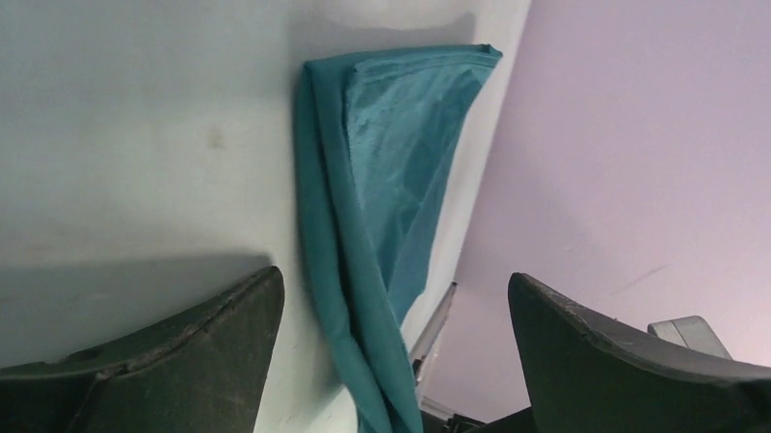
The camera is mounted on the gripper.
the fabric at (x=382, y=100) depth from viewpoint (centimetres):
18
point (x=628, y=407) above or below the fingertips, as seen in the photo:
below
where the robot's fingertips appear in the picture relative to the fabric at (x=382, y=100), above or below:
below
